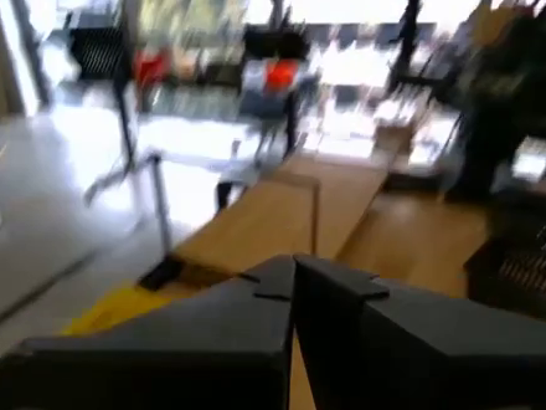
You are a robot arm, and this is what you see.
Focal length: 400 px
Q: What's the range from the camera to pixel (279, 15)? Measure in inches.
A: About 114.8 in.
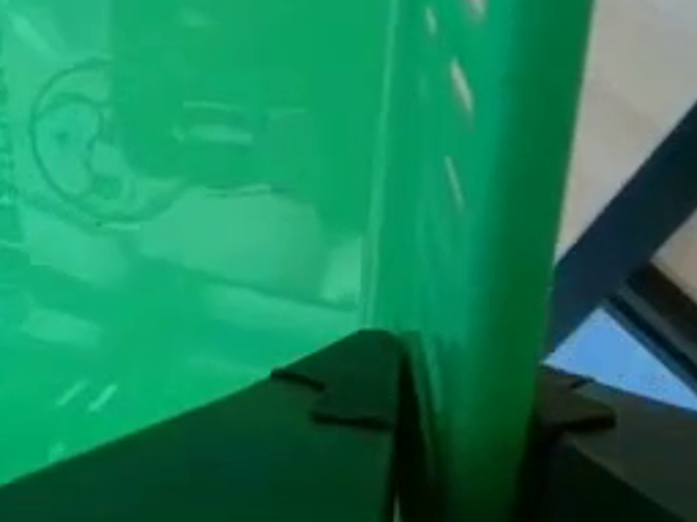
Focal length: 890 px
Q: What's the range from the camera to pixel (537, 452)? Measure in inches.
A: About 2.8 in.
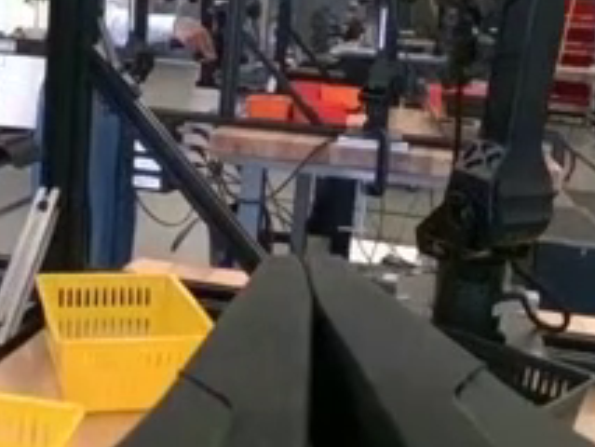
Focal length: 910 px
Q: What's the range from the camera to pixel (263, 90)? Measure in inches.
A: About 96.1 in.
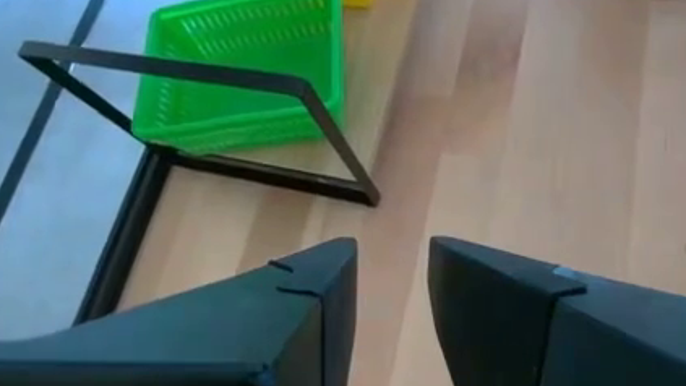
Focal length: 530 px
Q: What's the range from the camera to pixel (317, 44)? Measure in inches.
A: About 16.9 in.
